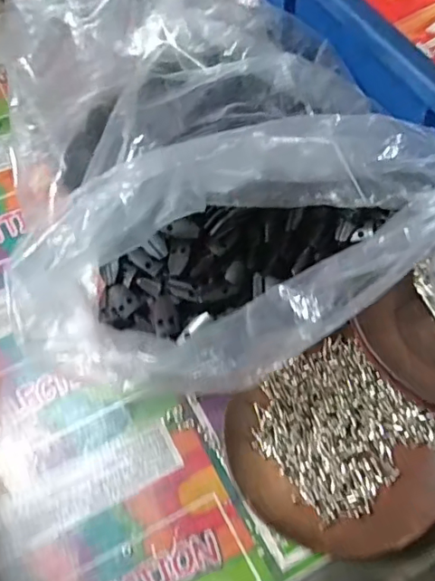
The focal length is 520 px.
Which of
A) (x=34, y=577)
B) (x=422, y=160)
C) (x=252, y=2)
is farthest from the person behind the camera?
(x=252, y=2)

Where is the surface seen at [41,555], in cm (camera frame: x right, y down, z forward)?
(-8.3, 12.5, 24.6)

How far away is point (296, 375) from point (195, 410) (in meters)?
0.057

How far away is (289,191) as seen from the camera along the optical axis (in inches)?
12.02

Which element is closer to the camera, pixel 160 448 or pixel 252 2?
pixel 160 448

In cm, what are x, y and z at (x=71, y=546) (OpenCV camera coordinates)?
(-6.9, 12.2, 24.7)

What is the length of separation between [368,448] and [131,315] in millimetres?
145

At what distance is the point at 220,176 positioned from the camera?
11.59 inches

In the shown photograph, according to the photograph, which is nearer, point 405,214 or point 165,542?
point 165,542

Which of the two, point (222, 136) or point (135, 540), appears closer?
point (135, 540)

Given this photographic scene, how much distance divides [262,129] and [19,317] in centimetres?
15.9

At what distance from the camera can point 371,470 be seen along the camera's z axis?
24.9 centimetres

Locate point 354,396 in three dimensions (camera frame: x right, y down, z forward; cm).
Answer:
(7.2, 5.5, 26.4)

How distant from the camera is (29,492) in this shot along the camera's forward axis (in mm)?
263

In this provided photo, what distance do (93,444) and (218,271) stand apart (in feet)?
0.392

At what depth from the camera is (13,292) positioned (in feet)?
0.765

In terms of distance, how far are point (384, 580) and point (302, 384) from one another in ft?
0.336

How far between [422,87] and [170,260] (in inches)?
6.62

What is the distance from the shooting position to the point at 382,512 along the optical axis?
0.773 ft

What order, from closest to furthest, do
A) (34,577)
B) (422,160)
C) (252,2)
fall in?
(34,577)
(422,160)
(252,2)

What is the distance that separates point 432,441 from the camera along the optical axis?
9.87 inches

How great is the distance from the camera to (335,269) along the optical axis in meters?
0.272

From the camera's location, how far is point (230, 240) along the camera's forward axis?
30.9cm
